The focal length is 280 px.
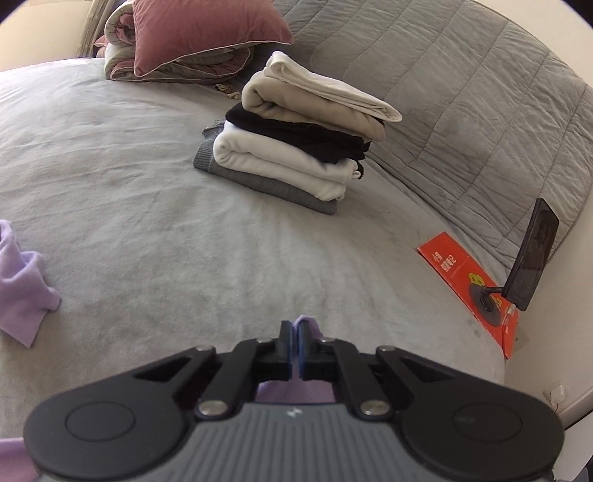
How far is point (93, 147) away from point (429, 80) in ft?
2.235

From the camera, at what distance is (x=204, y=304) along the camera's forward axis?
17.3 centimetres

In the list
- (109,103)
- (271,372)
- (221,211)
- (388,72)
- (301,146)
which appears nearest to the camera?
(271,372)

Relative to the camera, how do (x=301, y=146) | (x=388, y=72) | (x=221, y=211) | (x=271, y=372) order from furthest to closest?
(x=388, y=72) > (x=301, y=146) > (x=221, y=211) > (x=271, y=372)

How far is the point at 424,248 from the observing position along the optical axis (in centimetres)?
38.1

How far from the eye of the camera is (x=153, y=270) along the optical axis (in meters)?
0.173

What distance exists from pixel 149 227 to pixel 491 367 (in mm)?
391

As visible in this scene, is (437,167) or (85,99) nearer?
(85,99)

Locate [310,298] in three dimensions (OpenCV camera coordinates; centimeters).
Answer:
(1.3, 2.9, 21.9)

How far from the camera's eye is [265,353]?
3.78 inches

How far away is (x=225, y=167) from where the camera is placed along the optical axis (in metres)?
0.291

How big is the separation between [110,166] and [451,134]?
2.069 ft

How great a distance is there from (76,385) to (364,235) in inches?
12.85

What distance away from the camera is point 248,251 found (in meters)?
0.229

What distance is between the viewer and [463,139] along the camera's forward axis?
484 mm

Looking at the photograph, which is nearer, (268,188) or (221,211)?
(221,211)

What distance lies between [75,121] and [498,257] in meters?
0.826

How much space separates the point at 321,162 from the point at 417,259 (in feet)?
0.602

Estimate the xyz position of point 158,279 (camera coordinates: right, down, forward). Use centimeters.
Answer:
(-9.1, 1.2, 16.9)

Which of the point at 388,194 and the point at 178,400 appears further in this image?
the point at 388,194

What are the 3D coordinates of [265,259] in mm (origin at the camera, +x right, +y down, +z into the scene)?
(-24, -1, 231)

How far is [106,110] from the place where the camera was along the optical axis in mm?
315

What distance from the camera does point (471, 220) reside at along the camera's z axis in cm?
51.0
